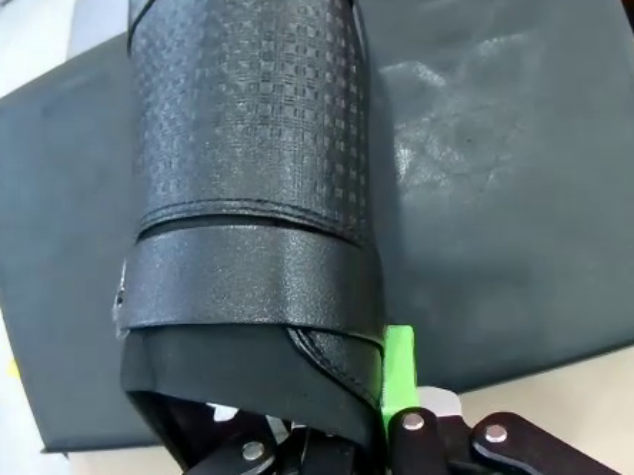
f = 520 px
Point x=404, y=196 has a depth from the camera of 0.264 m.
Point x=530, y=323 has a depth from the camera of 0.252 m.
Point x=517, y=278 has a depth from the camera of 0.253 m.
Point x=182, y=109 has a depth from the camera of 0.116 m.
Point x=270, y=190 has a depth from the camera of 0.111 m.
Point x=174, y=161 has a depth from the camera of 0.115 m.
